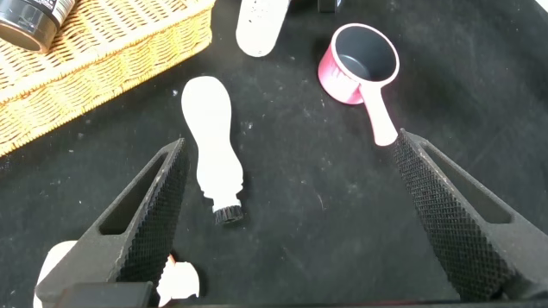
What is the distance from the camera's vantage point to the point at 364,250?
0.965ft

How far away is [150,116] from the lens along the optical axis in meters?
0.292

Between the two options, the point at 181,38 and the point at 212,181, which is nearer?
the point at 212,181

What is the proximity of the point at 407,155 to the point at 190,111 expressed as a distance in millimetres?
218

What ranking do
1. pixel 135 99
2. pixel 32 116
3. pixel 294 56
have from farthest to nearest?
pixel 294 56
pixel 135 99
pixel 32 116

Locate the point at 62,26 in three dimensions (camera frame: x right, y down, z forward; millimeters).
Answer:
(-223, -135, 286)

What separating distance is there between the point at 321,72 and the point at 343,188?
0.488ft

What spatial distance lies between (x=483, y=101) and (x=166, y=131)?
0.457 m

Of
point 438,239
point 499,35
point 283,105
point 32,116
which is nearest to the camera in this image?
point 438,239

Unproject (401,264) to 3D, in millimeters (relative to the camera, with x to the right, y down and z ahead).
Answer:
(137, 118, 299)

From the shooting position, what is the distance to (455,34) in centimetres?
46.9

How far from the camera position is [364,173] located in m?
0.329

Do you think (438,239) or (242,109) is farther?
(242,109)

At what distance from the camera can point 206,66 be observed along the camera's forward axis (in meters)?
0.329

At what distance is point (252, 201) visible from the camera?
285 mm

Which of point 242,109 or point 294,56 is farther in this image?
point 294,56

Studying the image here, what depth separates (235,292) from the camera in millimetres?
252

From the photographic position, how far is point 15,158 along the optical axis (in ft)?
0.812

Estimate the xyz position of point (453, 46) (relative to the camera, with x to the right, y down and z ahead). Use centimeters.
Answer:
(29.4, -17.7, 45.7)

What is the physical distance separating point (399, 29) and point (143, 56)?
1.258 ft

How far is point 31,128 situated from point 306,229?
274mm

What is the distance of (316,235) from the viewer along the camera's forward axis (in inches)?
11.33

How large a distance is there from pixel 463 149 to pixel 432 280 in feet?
0.610
